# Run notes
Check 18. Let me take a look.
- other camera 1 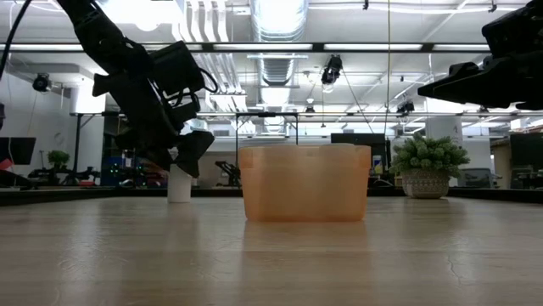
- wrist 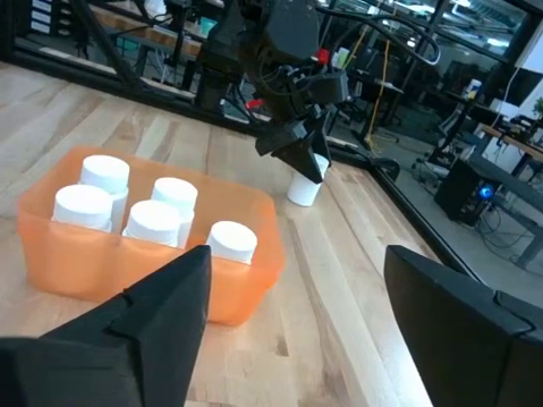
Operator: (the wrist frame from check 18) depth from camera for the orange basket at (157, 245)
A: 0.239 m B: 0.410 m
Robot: A
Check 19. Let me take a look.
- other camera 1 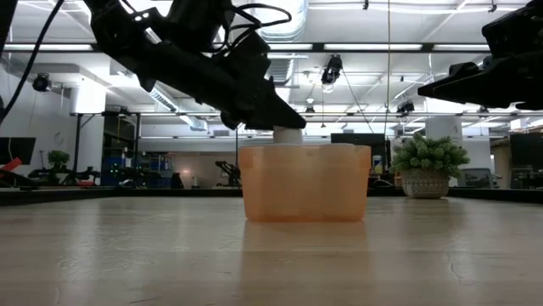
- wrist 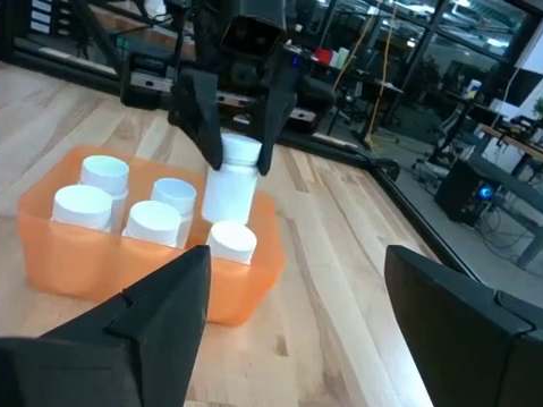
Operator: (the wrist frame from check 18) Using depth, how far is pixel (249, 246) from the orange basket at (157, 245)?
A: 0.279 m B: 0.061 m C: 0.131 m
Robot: B
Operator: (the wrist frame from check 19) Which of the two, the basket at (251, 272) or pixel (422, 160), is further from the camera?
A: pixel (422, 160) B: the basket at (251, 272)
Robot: A
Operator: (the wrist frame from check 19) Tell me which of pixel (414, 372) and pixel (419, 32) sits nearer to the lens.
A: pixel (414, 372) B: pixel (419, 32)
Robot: A
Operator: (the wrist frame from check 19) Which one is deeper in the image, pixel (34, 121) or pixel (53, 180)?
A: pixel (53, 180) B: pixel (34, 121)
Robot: B
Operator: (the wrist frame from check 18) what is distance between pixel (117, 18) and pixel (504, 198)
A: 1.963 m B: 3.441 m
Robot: B
